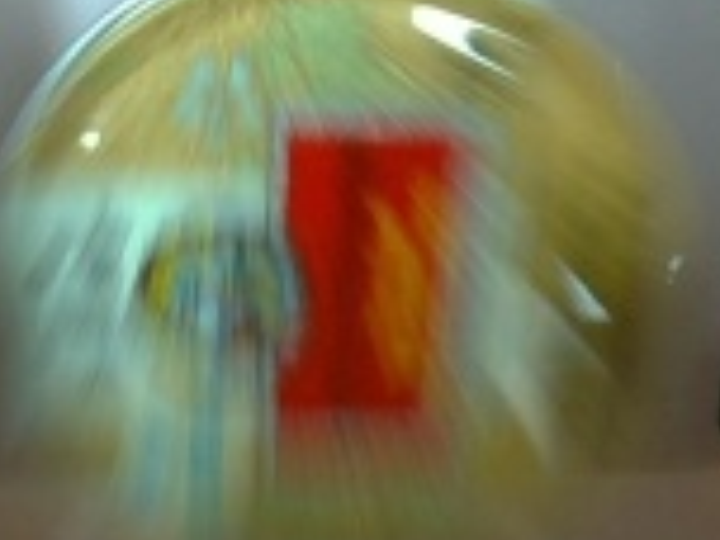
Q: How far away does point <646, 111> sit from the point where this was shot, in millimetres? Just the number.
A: 141
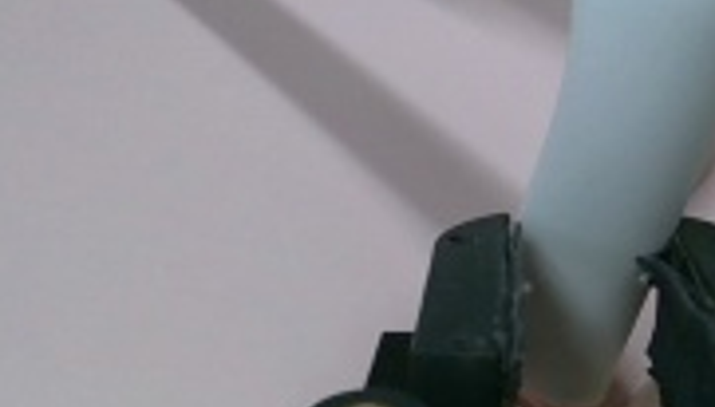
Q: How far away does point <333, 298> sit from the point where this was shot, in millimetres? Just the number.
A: 127
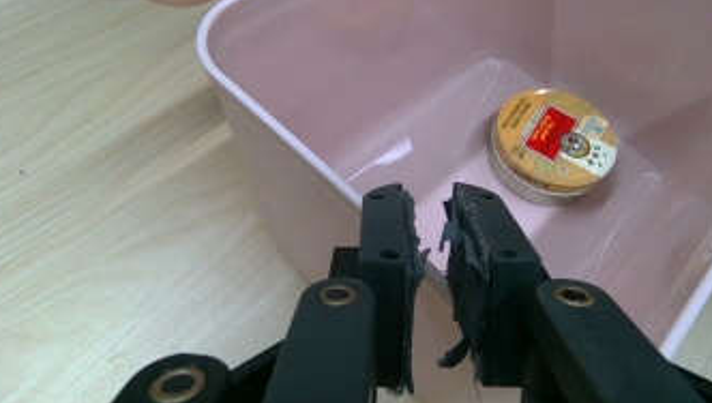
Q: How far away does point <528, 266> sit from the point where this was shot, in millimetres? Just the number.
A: 75
